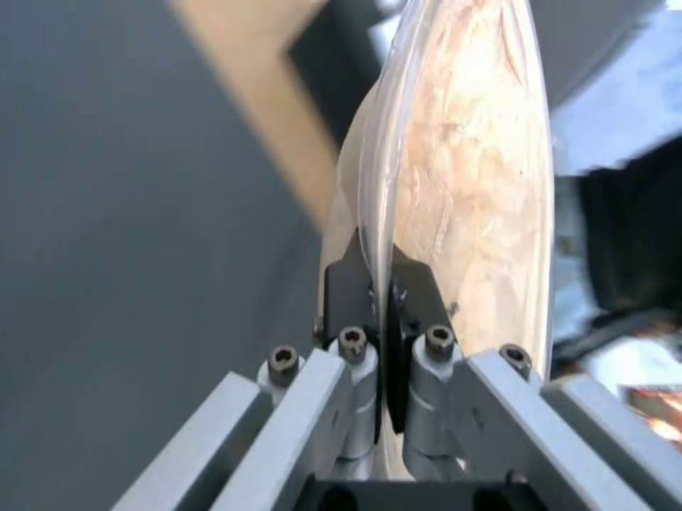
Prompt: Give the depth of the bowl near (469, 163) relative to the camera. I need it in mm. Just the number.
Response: 173

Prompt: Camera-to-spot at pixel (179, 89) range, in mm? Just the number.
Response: 287

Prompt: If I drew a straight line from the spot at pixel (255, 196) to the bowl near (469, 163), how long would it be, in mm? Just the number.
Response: 206

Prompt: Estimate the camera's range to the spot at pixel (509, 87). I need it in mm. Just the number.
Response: 176

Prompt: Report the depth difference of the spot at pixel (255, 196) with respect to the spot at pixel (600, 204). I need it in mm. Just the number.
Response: -738

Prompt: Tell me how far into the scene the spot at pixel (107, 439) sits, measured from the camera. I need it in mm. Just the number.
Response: 193

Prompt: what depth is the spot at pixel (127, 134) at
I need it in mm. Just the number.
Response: 245

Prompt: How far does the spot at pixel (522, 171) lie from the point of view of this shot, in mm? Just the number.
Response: 176

